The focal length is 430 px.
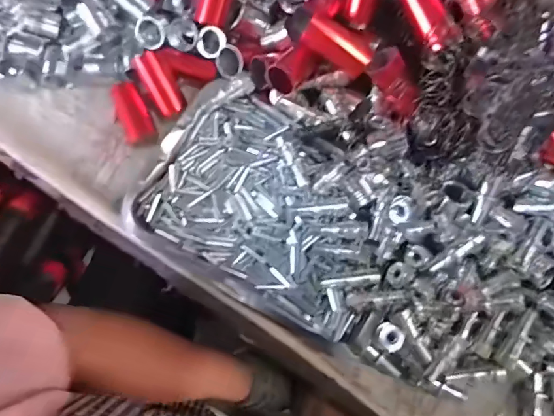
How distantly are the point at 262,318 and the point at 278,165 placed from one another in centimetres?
14.4

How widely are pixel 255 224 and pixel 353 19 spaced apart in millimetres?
209

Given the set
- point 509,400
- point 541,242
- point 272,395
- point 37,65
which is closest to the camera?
point 541,242

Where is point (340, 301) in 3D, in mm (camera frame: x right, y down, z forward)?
(57, 85, 391)

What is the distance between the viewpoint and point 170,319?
592 mm

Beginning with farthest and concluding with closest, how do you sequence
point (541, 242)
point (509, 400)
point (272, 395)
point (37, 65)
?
1. point (272, 395)
2. point (37, 65)
3. point (509, 400)
4. point (541, 242)

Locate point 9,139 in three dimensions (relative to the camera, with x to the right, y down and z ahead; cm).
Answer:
(-26.9, -6.9, 43.6)

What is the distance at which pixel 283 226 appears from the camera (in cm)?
41.2

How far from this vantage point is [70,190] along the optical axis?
0.43m

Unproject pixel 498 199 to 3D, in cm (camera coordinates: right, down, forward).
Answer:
(19.1, -0.8, 37.3)

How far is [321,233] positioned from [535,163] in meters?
0.19

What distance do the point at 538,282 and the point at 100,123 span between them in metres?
0.43

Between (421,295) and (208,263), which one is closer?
(421,295)

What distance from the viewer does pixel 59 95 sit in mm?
457

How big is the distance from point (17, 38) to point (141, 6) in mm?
131

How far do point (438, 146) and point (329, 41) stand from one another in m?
0.13

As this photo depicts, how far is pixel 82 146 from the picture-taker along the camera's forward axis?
444 mm

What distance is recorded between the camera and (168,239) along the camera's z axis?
408 mm

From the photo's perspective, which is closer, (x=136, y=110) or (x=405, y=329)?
(x=405, y=329)

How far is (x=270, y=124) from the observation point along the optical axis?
0.42 metres

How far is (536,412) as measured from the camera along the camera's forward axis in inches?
15.24

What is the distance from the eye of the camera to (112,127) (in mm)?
445

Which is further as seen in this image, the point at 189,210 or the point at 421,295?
the point at 189,210
